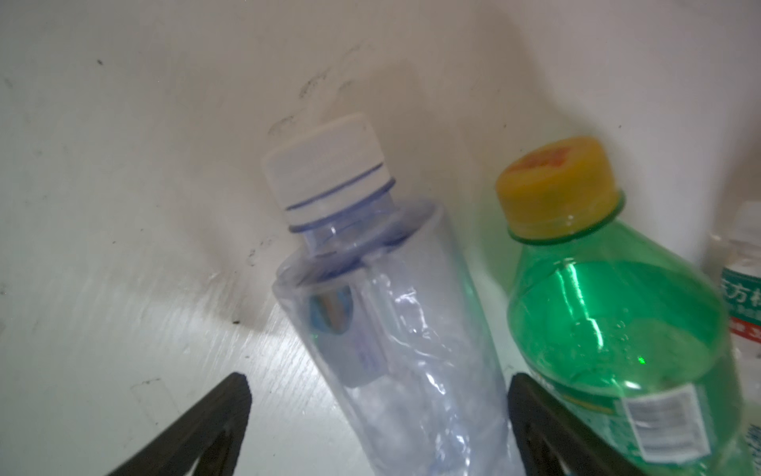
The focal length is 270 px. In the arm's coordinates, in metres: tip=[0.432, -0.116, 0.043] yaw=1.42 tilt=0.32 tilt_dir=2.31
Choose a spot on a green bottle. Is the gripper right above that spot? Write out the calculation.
Green bottle: pixel (609, 322)
Going straight down, the gripper lands at: (364, 341)
Gap right in the image ≈ 0.067 m
Gap up in the image ≈ 0.028 m
Image right, in the arm's axes = (cos(yaw), sin(yaw)) = (cos(1.42), sin(1.42)) = (0.150, 0.989)
Image up, in the arm's axes = (-sin(yaw), cos(yaw)) = (-0.989, 0.150)
Move = gap right * image right + gap up * image up = 0.067 * (0.150, 0.989) + 0.028 * (-0.989, 0.150) = (-0.018, 0.070) m
Target = tip + move = (0.432, -0.116) + (-0.018, 0.070) = (0.414, -0.046) m
Length of the move = sqrt((-0.018)^2 + 0.070^2) = 0.072 m
Lined up (within 0.02 m)? 0.072 >= 0.02, so no
